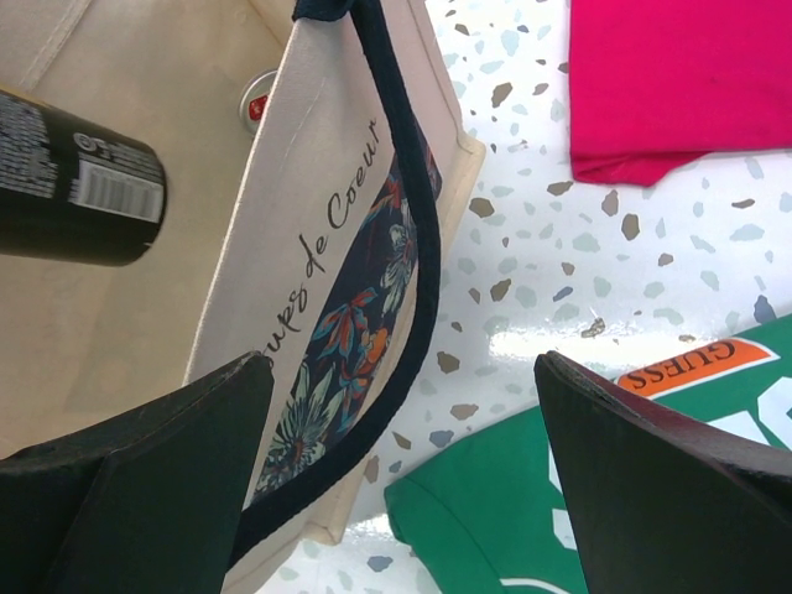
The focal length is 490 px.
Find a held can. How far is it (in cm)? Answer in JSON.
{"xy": [73, 180], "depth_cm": 16.1}
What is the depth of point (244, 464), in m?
0.126
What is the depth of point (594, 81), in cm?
37.5
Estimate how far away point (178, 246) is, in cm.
32.9
